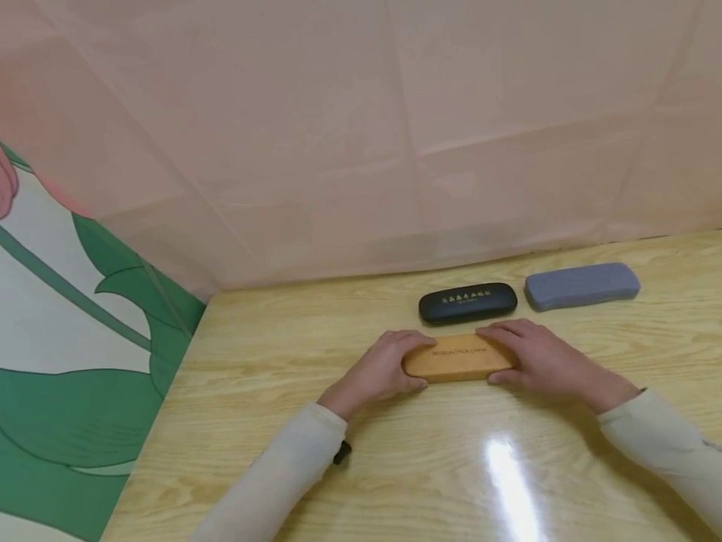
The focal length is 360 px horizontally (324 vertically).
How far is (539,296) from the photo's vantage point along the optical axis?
54.3 cm

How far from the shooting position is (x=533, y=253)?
0.663 meters

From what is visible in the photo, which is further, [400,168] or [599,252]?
[599,252]

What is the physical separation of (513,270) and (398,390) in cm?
33.8

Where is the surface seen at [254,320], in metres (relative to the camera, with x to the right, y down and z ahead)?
(-0.205, 0.107, 0.706)

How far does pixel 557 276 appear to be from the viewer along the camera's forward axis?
558 millimetres

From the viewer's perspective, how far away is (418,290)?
65.2 centimetres

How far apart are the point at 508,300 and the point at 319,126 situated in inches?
15.77

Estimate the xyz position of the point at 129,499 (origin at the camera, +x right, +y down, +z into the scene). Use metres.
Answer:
(-0.316, 0.348, 0.511)

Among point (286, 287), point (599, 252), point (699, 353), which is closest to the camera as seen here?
point (699, 353)

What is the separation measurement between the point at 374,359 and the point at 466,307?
0.197 metres

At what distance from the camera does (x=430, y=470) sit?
1.437 feet

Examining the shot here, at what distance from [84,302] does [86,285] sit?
2.7 cm

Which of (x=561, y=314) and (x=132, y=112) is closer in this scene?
(x=132, y=112)

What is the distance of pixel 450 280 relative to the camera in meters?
0.653

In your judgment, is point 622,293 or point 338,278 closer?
point 622,293

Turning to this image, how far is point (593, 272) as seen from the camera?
1.786 ft

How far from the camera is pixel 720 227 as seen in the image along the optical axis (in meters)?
0.597

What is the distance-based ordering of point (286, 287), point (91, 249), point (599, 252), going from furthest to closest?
point (286, 287)
point (599, 252)
point (91, 249)

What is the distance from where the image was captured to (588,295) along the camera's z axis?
0.514 meters

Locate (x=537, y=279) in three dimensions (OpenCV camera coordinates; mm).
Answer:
(290, 16, 569)

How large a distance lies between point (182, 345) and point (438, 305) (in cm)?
47.5

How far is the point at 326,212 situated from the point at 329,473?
1.328 ft
